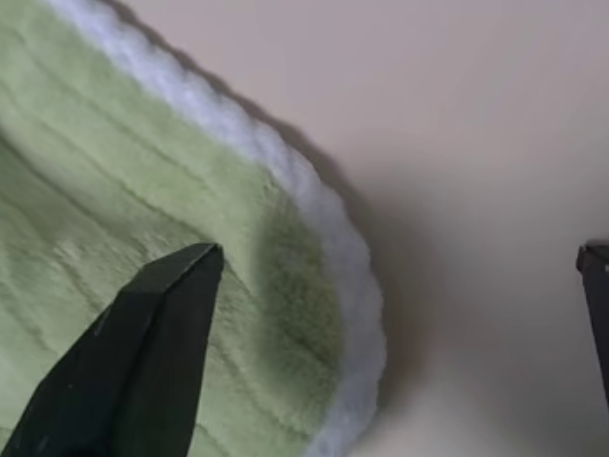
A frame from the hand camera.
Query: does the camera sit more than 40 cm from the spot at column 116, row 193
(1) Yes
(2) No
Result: 2
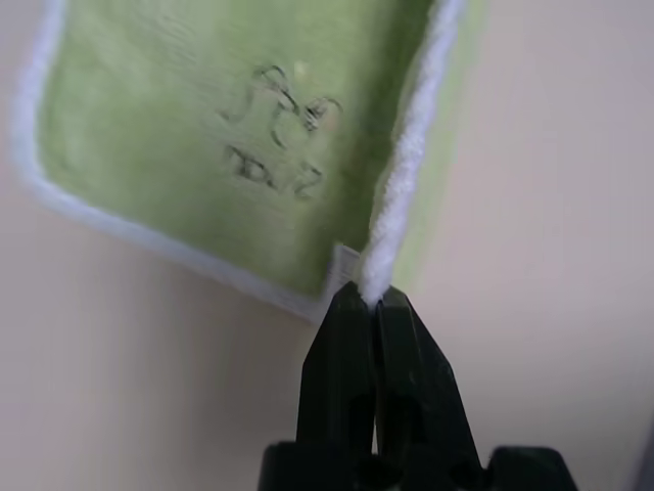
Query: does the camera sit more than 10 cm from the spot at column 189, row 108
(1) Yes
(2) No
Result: 1
